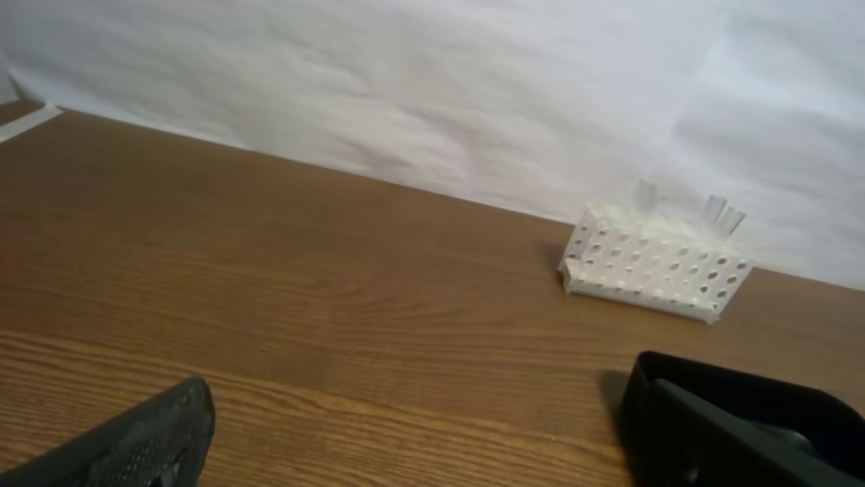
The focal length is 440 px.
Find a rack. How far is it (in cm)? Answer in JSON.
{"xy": [654, 260], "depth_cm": 45.6}
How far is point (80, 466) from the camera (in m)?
0.064
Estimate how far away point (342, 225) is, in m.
0.494
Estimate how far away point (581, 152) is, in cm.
58.9
